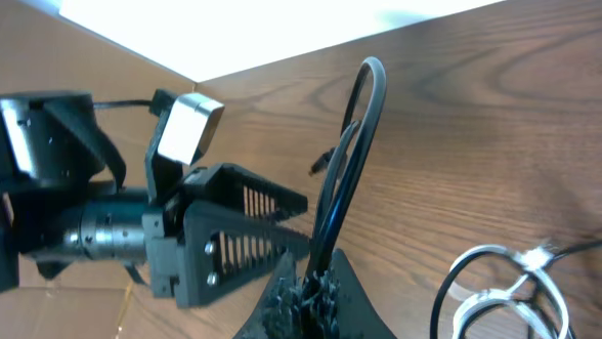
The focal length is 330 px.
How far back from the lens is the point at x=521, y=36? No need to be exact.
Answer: 36 cm
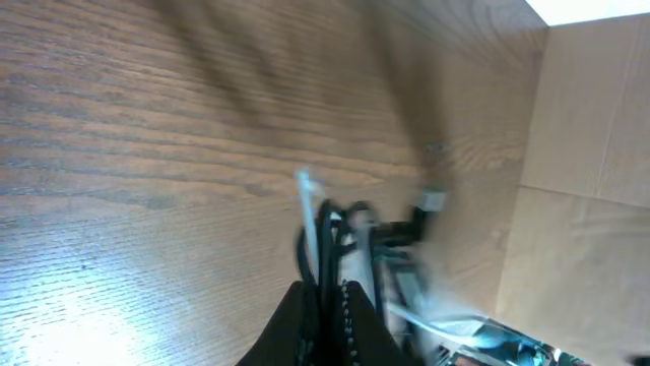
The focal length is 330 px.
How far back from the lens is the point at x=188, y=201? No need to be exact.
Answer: 26 cm
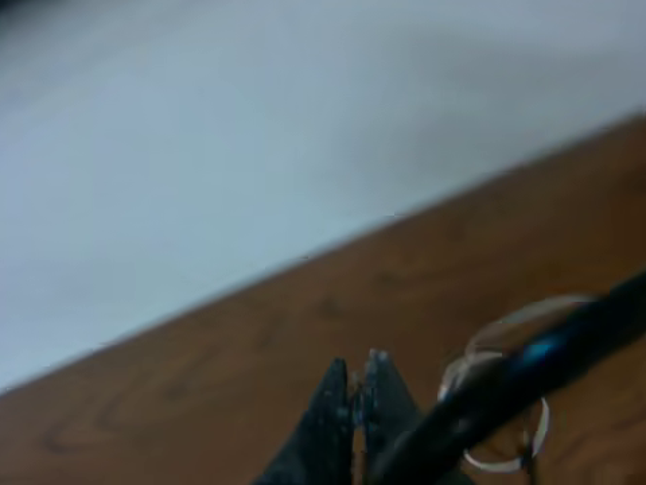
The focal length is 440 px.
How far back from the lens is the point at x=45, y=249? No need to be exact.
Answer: 49 cm
